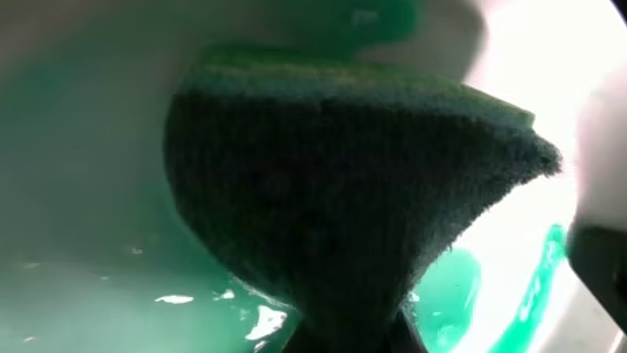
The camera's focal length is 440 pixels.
Q1. Range to point (455, 202), in centimetres?
A1. 8.0

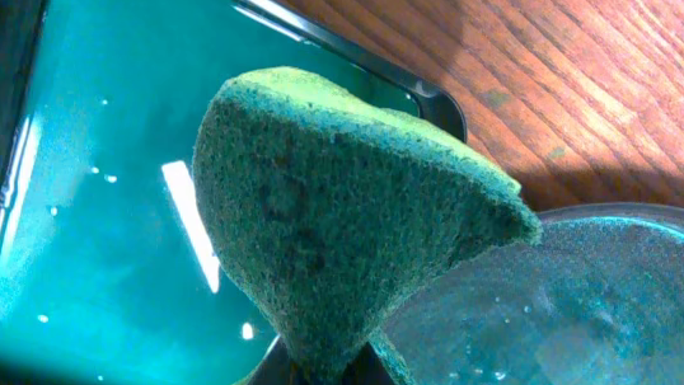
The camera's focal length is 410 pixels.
Q2. Range to point (355, 195), in centimetres?
A2. 7.4

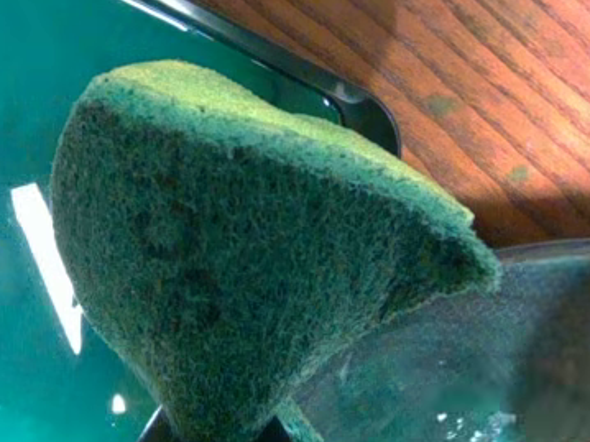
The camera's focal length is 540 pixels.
Q3. Range to point (398, 227), in centimetres?
A3. 7.9

